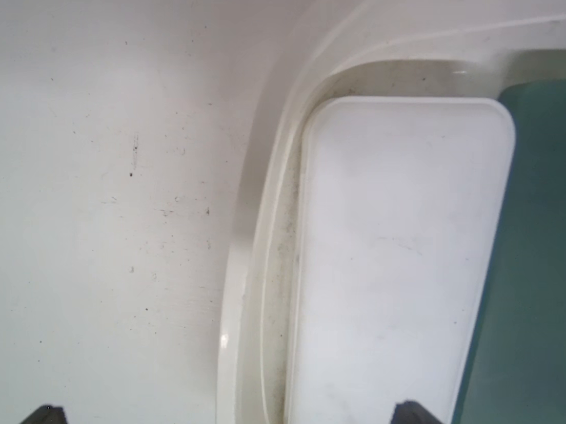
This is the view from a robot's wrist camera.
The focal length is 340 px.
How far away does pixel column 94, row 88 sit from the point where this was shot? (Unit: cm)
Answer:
About 17.7 cm.
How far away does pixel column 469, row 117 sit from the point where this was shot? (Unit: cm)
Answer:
About 16.8 cm.
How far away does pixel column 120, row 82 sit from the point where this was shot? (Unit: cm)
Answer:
About 17.7 cm.
